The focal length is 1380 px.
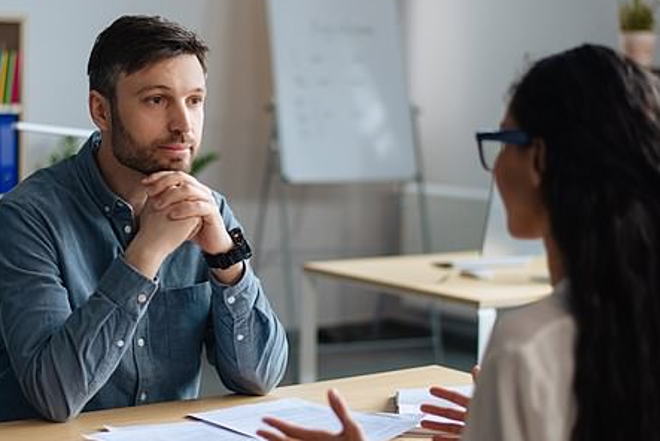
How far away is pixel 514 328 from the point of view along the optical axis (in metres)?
1.35

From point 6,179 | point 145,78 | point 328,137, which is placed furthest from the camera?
point 328,137

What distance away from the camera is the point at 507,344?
1.33 m

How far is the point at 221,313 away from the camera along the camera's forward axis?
229 cm

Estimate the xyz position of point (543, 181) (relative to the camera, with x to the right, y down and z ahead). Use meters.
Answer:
(0.21, -0.04, 1.40)

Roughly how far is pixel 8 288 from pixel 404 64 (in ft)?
15.3

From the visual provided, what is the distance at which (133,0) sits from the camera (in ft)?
19.7

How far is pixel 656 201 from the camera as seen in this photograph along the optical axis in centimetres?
136

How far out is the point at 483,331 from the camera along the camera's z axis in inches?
155

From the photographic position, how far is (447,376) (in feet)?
8.32

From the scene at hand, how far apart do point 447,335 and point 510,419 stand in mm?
5602

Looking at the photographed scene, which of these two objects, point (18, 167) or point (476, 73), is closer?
point (18, 167)

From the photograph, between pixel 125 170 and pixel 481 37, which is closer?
pixel 125 170

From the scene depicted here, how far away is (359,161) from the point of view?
21.2 ft

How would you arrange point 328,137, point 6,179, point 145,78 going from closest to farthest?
point 145,78, point 6,179, point 328,137

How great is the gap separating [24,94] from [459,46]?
7.97ft

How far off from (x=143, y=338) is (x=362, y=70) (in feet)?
14.3

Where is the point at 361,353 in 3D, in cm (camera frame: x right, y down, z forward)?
(15, 63, 652)

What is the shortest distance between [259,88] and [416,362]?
146 centimetres

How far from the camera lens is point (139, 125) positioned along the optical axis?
7.45 ft

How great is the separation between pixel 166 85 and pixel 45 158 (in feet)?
11.7

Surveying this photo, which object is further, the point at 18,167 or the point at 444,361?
the point at 444,361

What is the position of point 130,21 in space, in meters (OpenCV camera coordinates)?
(-0.33, -0.33, 2.30)
